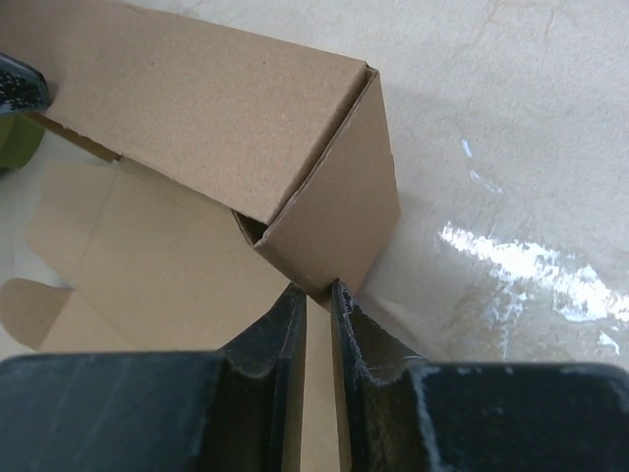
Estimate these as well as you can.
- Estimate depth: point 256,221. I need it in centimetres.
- 9.6 cm.
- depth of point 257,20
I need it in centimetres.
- Close to 24.1 cm.
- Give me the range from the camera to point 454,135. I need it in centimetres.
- I'd estimate 19.0 cm.
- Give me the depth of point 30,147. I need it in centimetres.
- It's roughly 29.9 cm from the lens.
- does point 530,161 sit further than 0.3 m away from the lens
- No.
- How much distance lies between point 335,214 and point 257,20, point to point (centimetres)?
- Somewhere around 18.9 cm.
